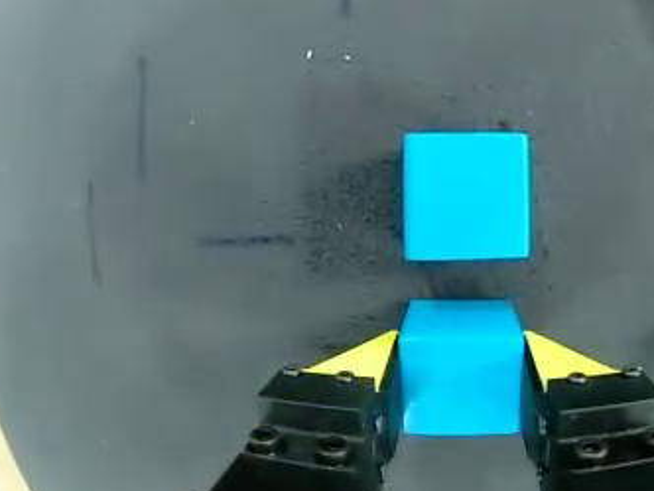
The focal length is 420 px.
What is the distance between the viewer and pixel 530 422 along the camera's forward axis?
0.08 metres

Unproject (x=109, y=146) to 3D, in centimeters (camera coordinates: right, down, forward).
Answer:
(-9.4, -3.5, 15.3)

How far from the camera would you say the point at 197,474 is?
0.16 m

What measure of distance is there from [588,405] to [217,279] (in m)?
0.12

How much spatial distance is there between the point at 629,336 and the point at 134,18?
0.23 m

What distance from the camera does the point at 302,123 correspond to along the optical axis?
130mm

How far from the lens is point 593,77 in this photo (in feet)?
0.34

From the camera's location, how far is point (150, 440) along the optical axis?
0.549 ft

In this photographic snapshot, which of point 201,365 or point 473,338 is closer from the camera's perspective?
point 473,338

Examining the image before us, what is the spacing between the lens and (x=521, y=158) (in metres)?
0.09

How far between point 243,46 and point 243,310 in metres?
0.09

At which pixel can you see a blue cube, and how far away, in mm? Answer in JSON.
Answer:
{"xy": [461, 375], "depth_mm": 94}

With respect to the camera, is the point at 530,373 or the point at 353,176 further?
the point at 353,176

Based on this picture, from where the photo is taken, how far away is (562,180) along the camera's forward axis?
111 millimetres

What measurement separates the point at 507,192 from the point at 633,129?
6.1 centimetres

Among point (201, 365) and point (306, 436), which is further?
point (201, 365)

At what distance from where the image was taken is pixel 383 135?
0.12 m

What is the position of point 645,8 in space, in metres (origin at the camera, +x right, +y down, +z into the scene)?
(0.105, -0.082, 0.094)
